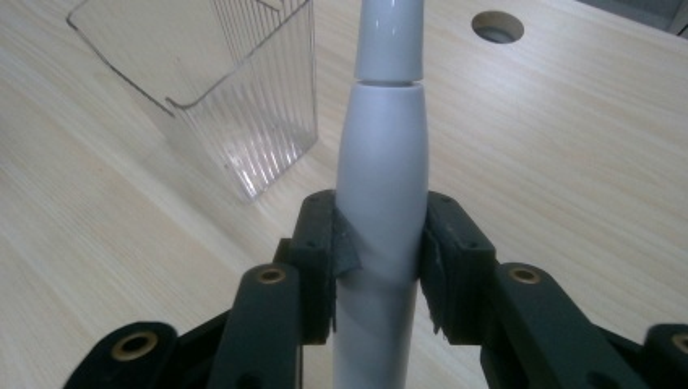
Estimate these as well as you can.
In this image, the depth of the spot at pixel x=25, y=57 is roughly 0.332 meters.
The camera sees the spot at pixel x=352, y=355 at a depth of 0.106 meters.
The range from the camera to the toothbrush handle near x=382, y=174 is 0.083 meters.
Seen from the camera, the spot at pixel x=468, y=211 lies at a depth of 0.250 meters.
